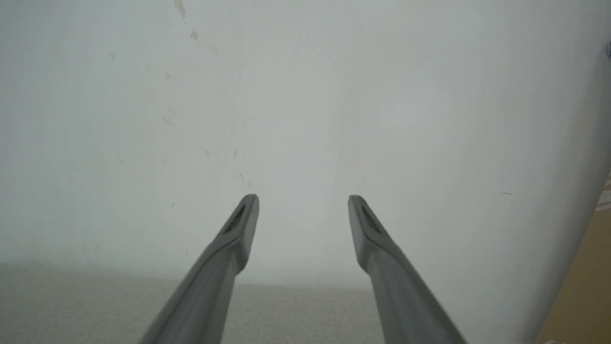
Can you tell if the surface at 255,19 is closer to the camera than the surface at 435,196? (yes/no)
Yes

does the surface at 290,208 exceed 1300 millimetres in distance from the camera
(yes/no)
No

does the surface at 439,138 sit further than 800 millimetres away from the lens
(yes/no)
No

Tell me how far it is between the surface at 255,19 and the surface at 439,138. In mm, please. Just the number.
504

